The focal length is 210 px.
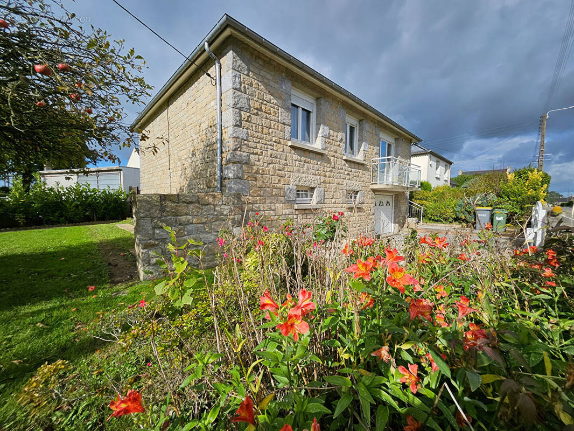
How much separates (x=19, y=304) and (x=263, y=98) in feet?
18.6

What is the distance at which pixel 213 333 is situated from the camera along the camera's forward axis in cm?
199

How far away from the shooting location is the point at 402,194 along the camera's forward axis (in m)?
11.4

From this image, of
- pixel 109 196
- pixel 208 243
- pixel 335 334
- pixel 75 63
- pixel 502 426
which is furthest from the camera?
pixel 109 196

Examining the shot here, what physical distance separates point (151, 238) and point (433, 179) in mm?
25560

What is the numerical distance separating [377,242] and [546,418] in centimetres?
221

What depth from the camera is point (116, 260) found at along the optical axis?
15.9 ft

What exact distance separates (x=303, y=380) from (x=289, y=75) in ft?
22.1

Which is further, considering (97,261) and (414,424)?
(97,261)

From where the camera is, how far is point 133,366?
1.86 meters

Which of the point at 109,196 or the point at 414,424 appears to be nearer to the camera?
the point at 414,424

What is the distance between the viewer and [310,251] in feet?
7.14

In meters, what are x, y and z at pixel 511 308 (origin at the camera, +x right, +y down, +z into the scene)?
(1.43, 0.59, 1.35)

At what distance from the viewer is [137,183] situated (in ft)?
60.8

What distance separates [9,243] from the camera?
6250mm

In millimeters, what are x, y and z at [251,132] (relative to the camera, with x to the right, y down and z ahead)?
(-854, -2002, 5164)

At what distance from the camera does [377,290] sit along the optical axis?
1.18 metres

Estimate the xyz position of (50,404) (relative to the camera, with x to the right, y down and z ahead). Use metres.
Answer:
(-1.72, 1.38, 1.55)

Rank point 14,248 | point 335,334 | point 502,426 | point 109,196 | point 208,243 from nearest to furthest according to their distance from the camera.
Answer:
1. point 502,426
2. point 335,334
3. point 208,243
4. point 14,248
5. point 109,196

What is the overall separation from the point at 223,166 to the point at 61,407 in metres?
4.27

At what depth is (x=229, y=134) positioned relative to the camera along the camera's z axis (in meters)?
4.83

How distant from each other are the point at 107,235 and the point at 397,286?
949 centimetres

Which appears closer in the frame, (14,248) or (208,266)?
(208,266)
